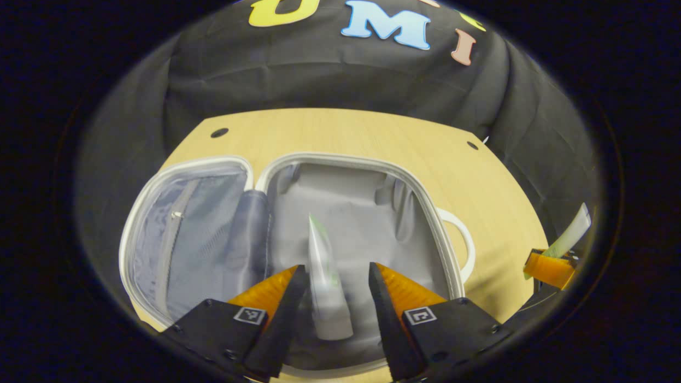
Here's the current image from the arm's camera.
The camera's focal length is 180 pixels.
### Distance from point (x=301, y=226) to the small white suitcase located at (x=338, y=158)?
~11.9 cm

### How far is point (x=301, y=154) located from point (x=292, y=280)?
~18.4 cm

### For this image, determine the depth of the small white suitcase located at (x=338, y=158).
~23.2 cm

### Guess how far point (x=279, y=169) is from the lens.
~24.0 cm

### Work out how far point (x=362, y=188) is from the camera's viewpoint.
~26.6 cm

